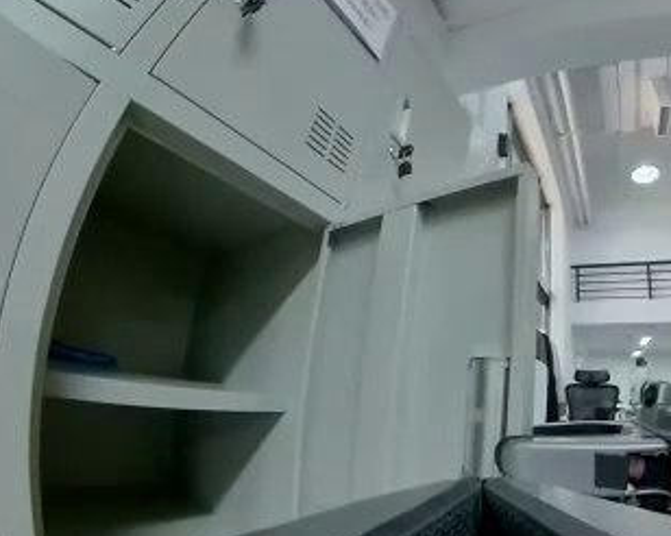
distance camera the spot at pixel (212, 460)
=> 482 millimeters
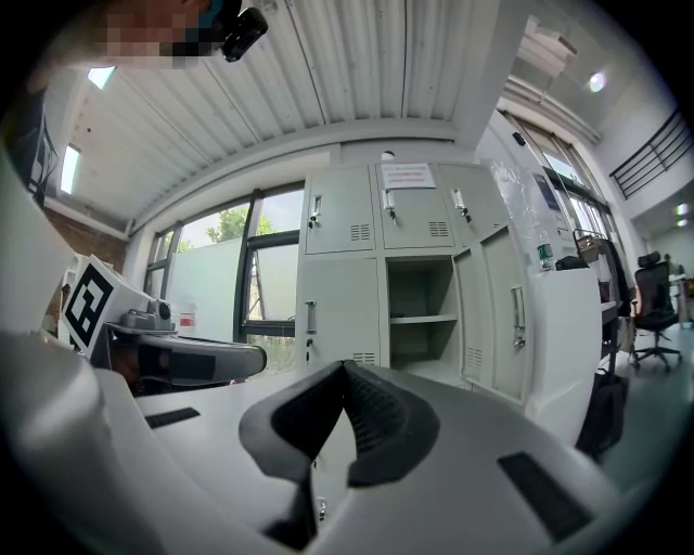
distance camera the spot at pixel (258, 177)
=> 1470 millimeters
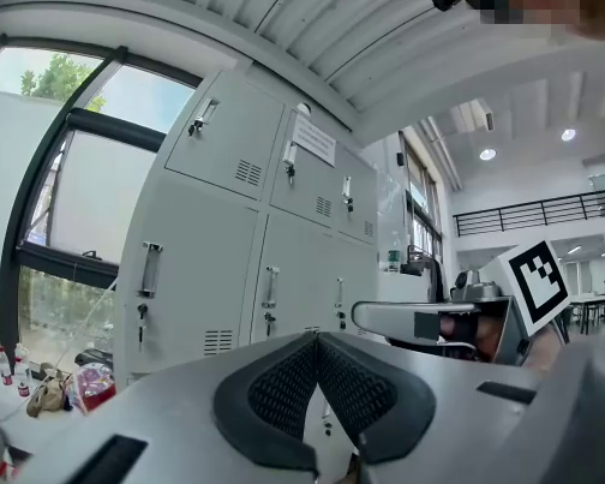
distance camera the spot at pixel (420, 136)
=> 3756 millimeters
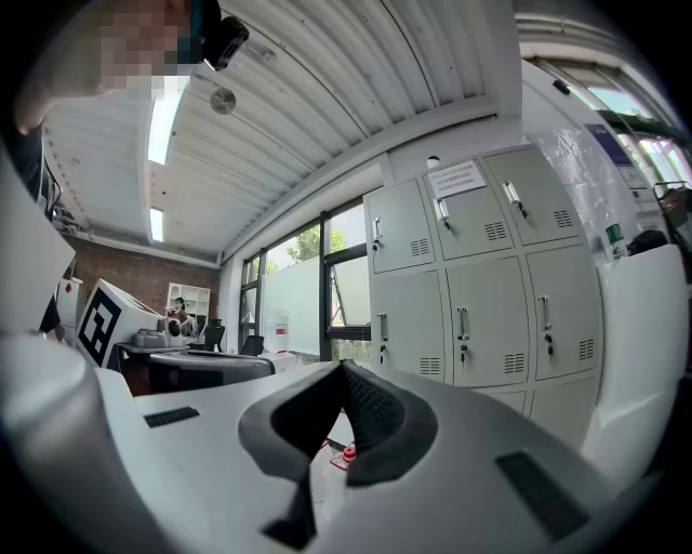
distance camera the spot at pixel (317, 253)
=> 2120 millimeters
